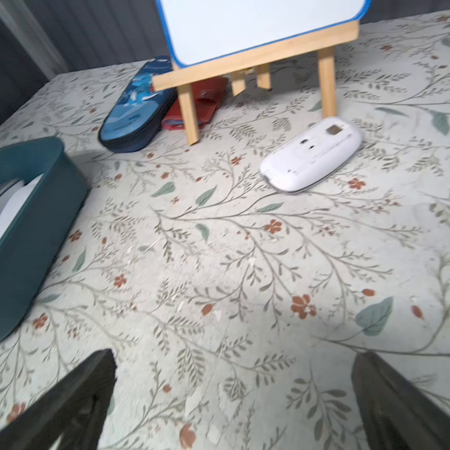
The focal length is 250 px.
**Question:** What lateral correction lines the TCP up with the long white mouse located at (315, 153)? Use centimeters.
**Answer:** right 7.7cm

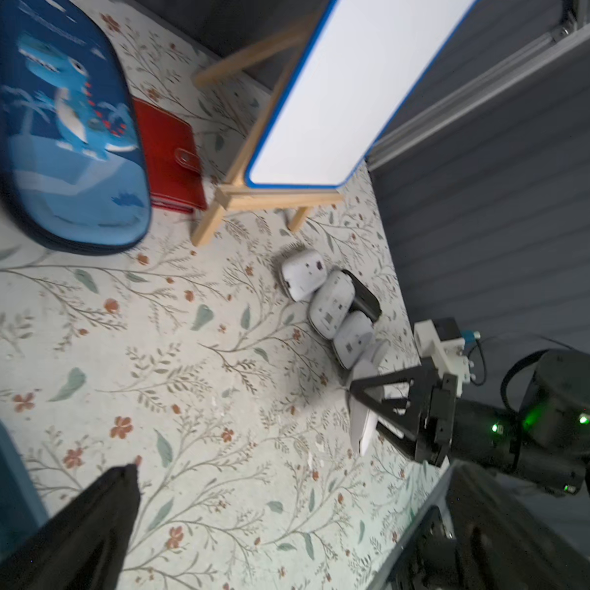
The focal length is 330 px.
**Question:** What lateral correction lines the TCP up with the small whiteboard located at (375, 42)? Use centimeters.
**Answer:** right 7.7cm

